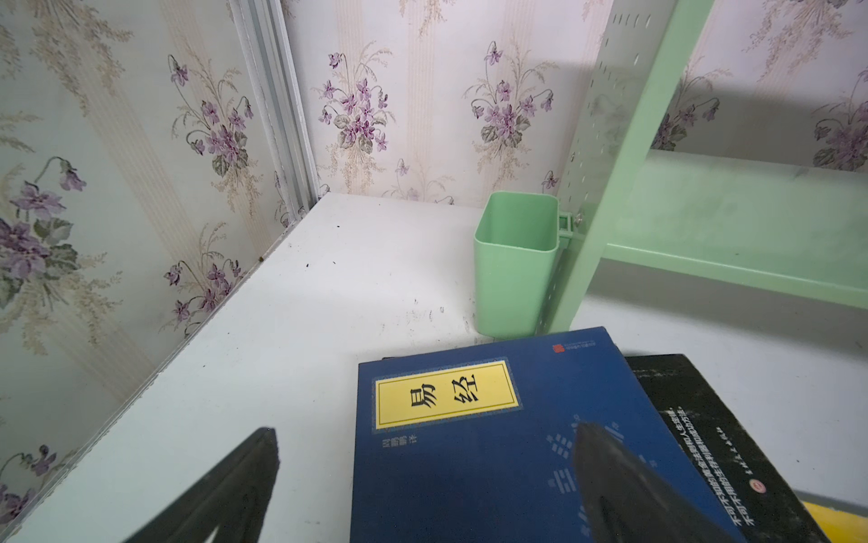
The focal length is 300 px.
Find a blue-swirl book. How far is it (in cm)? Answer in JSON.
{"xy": [516, 442], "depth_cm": 18.4}
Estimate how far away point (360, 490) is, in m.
0.174
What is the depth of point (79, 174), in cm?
24.3
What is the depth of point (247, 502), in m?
0.080
